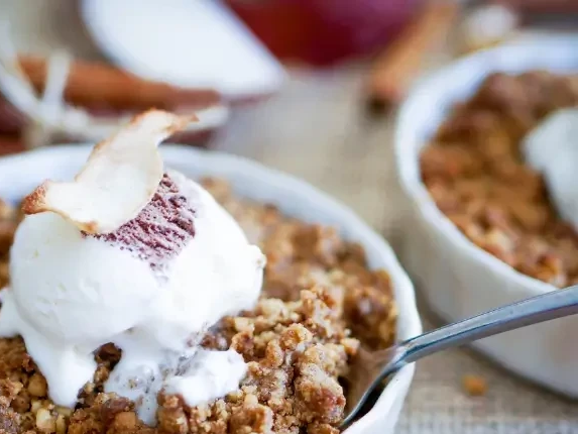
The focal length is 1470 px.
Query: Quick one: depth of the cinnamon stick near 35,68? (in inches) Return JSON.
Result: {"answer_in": 15.7}
